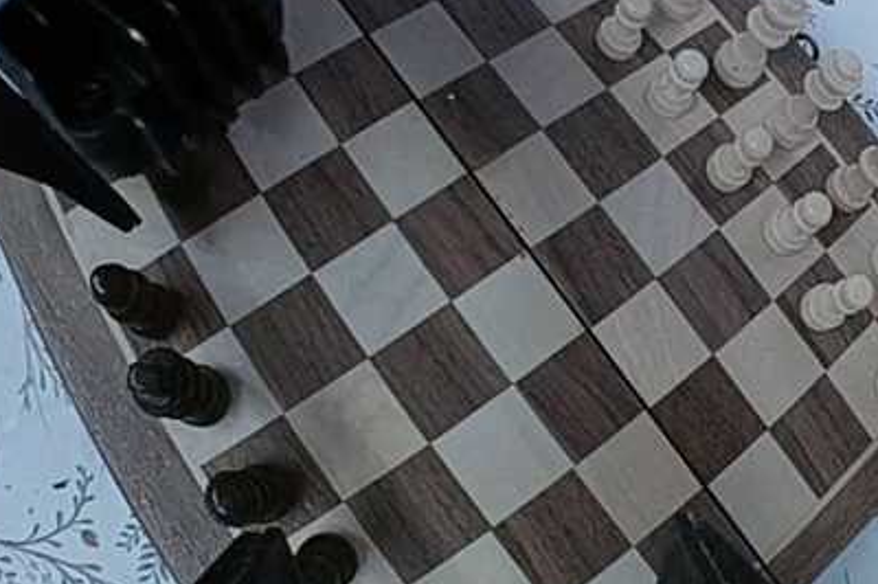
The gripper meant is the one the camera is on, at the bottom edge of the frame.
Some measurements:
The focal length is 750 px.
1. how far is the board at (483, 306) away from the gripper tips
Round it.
about 13cm
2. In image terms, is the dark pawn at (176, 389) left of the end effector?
yes
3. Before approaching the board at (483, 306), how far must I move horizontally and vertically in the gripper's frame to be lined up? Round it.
right by 1cm / down by 4cm
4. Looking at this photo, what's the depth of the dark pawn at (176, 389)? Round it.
about 16cm
